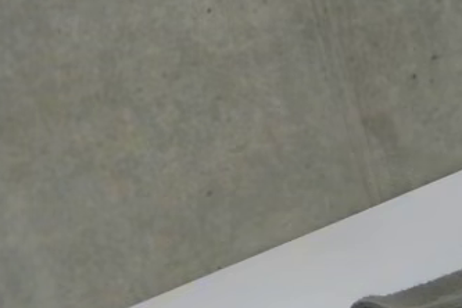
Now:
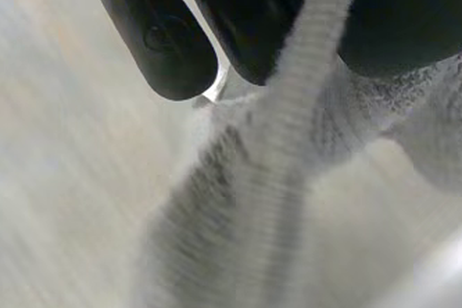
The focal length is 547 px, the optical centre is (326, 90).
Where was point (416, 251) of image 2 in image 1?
[278, 201]
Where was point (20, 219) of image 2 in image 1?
out of view
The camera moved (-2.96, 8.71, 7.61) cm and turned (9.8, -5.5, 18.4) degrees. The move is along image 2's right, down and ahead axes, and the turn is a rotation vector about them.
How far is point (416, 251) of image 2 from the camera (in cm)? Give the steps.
Same point in image 1: (278, 201)
Lens distortion: small
With the camera's turn undone = (278, 201) rotated by (-9.8, 5.5, -18.4) degrees = (384, 303)
Disparity in y = 303 - 251 = 52 px
Pixels from centre = 303 - 90 = 213 px
Depth = (focal length · move down - pixels from centre · move ahead) / disparity = (547 · 8.71 - 213 · 7.61) / 52 = (4764.37 - 1620.93) / 52 = 3143.44 / 52 = 60.5 cm
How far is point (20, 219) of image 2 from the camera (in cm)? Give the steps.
Same point in image 1: out of view, so can't triangulate
Estimated depth ≈ 53.8 cm
